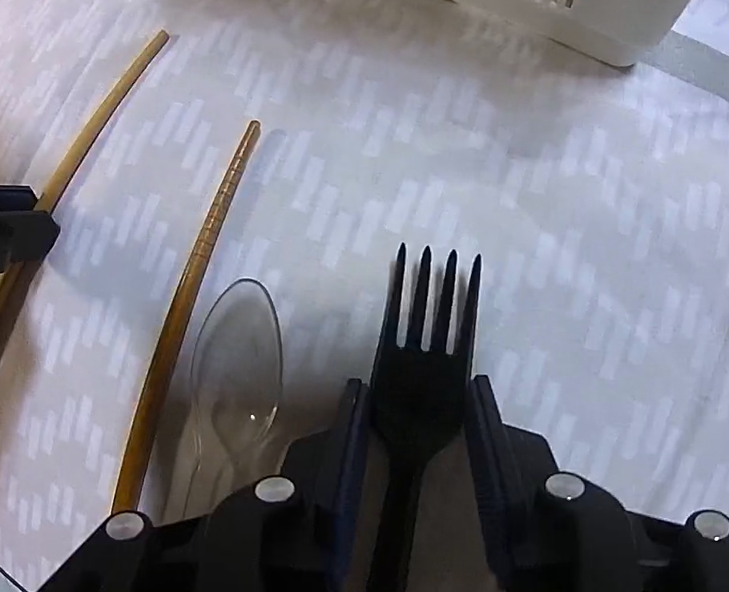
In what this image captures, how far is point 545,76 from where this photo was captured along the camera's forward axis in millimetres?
136

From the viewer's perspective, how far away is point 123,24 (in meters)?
0.160

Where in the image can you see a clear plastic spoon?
[238, 357]

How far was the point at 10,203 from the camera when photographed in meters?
0.137

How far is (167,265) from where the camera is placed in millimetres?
143

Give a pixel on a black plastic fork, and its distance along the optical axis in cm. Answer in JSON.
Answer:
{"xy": [422, 390], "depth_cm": 12.3}

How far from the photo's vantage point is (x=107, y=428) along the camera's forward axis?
5.52 inches

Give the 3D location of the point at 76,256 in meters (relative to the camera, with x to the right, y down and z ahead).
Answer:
(-0.099, -0.012, 0.149)

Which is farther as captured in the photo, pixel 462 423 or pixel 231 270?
pixel 231 270

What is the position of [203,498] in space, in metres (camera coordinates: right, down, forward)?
(-0.049, 0.060, 0.134)

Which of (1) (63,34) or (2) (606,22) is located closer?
(2) (606,22)

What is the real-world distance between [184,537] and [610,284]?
0.398ft

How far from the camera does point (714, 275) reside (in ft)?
0.399

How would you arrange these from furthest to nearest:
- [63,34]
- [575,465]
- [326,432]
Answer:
[63,34] > [575,465] > [326,432]

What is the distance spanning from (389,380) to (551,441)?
1.87 inches

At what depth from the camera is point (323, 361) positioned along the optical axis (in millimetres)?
134

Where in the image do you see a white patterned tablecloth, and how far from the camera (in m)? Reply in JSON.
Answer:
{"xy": [654, 246], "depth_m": 0.125}

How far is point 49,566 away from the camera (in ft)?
0.453

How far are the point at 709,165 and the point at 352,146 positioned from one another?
0.375 ft

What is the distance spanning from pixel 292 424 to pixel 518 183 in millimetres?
93
